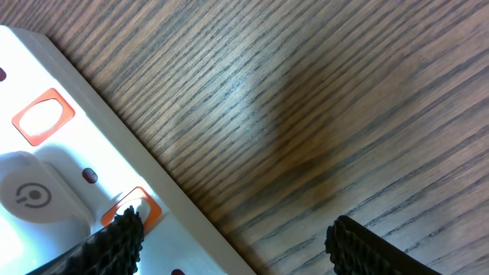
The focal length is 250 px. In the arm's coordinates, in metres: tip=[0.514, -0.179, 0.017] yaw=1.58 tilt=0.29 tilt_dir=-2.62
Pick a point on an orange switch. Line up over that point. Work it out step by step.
Orange switch: pixel (153, 210)
Going straight down, the gripper lands at: (249, 200)
Gap right in the image ~ -0.039 m
Gap up in the image ~ 0.001 m
Image right, in the arm's axes = (cos(yaw), sin(yaw)) = (cos(1.58), sin(1.58)) = (-0.009, 1.000)
Image up, in the arm's axes = (-sin(yaw), cos(yaw)) = (-1.000, -0.009)
Move = gap right * image right + gap up * image up = -0.039 * (-0.009, 1.000) + 0.001 * (-1.000, -0.009) = (-0.001, -0.039) m
Target = tip + move = (0.514, -0.179) + (-0.001, -0.039) = (0.513, -0.218) m
Distance to move = sqrt((-0.001)**2 + (-0.039)**2) = 0.039 m
Lined up before moving (within 0.02 m)? 0.039 >= 0.02, so no
